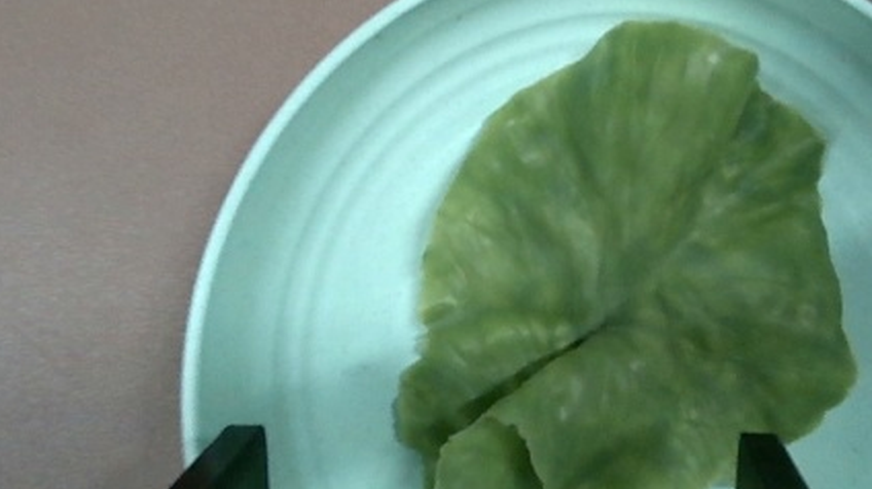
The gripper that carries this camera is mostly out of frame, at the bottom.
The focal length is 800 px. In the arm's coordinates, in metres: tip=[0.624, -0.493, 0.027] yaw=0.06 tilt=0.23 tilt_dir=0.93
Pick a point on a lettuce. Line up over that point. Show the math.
Lettuce: at (632, 288)
Going straight down, the gripper lands at: (501, 463)
Gap right in the image ≈ 0.033 m
Gap up in the image ≈ 0.035 m
Image right, in the arm's axes = (cos(yaw), sin(yaw)) = (cos(0.06), sin(0.06)) = (0.998, 0.060)
Image up, in the arm's axes = (-sin(yaw), cos(yaw)) = (-0.060, 0.998)
Move = gap right × image right + gap up × image up = 0.033 × (0.998, 0.060) + 0.035 × (-0.060, 0.998) = (0.031, 0.037) m
Goal = tip + move = (0.624, -0.493) + (0.031, 0.037) = (0.655, -0.456) m
Distance to move = √(0.031² + 0.037²) = 0.048 m
Already lined up (within 0.02 m)? 0.048 ≥ 0.02, so no
